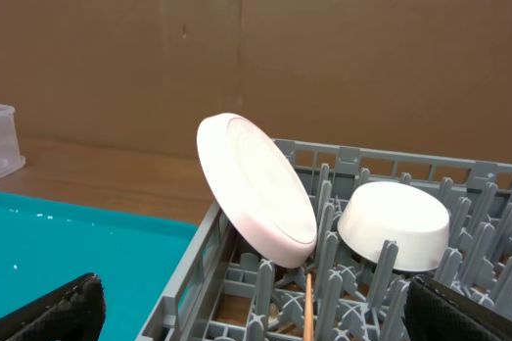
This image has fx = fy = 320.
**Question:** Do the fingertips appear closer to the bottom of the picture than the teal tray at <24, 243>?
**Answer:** yes

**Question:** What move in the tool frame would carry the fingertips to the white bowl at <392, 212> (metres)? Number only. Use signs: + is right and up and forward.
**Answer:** (0.135, -0.092, 0.198)

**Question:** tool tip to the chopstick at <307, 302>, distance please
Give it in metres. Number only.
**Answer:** 0.207

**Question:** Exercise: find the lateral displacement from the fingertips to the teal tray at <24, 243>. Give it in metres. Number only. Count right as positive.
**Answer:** -0.283

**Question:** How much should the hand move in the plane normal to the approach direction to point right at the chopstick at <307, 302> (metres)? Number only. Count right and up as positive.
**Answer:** (0.047, -0.148)

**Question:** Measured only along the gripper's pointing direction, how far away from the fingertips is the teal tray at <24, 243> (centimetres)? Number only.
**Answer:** 24.3

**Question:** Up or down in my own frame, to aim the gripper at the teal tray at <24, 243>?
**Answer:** down

